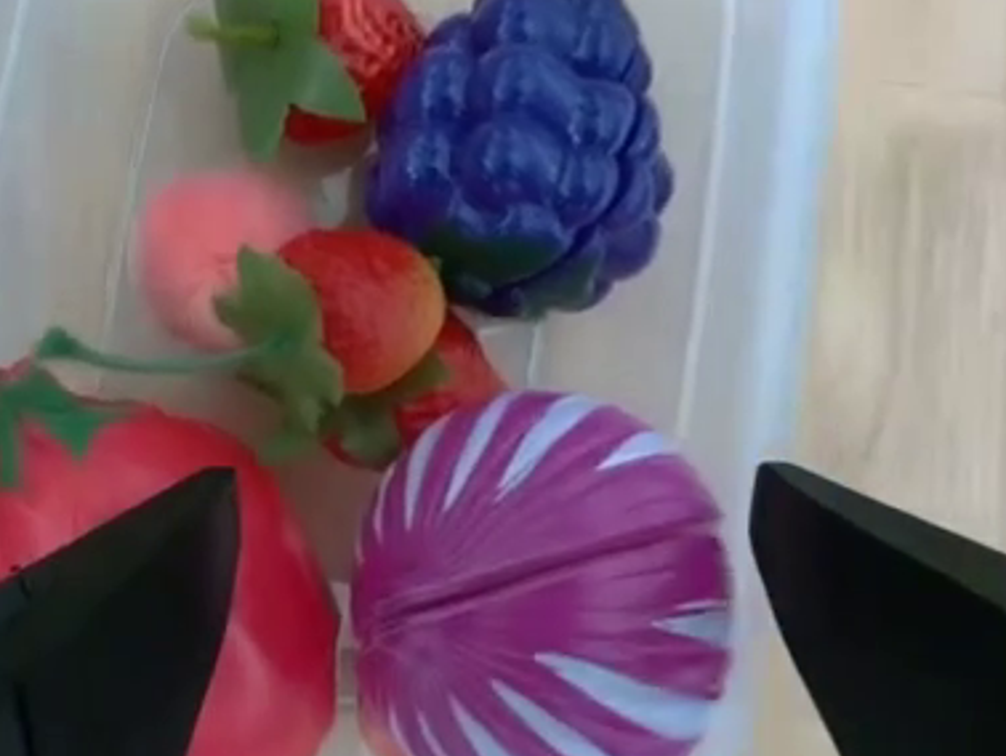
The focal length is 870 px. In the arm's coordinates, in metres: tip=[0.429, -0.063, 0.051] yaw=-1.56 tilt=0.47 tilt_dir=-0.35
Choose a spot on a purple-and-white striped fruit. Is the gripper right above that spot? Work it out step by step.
Purple-and-white striped fruit: pixel (541, 570)
Spot straight below the gripper: (494, 503)
Error right in the picture ≈ 0.003 m
Error up in the picture ≈ -0.007 m
Picture right, in the arm's axes = (cos(yaw), sin(yaw)) = (cos(-1.56), sin(-1.56)) = (0.011, -1.000)
Picture up, in the arm's axes = (-sin(yaw), cos(yaw)) = (1.000, 0.011)
Move = error right × picture right + error up × picture up = 0.003 × (0.011, -1.000) + (-0.007) × (1.000, 0.011) = (-0.007, -0.003) m
Goal = tip + move = (0.429, -0.063) + (-0.007, -0.003) = (0.422, -0.066) m
Distance to move = √((-0.007)² + (-0.003)²) = 0.008 m
Lined up (within 0.02 m)? 0.008 < 0.02, so yes
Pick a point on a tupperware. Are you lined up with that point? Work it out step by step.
Tupperware: pixel (54, 105)
Spot straight below the gripper: (494, 503)
Error right in the picture ≈ -0.067 m
Error up in the picture ≈ 0.067 m
Picture right, in the arm's axes = (cos(yaw), sin(yaw)) = (cos(-1.56), sin(-1.56)) = (0.011, -1.000)
Picture up, in the arm's axes = (-sin(yaw), cos(yaw)) = (1.000, 0.011)
Move = error right × picture right + error up × picture up = -0.067 × (0.011, -1.000) + 0.067 × (1.000, 0.011) = (0.066, 0.068) m
Goal = tip + move = (0.429, -0.063) + (0.066, 0.068) = (0.495, 0.005) m
Distance to move = √(0.066² + 0.068²) = 0.095 m
Lined up (within 0.02 m)? 0.095 ≥ 0.02, so no
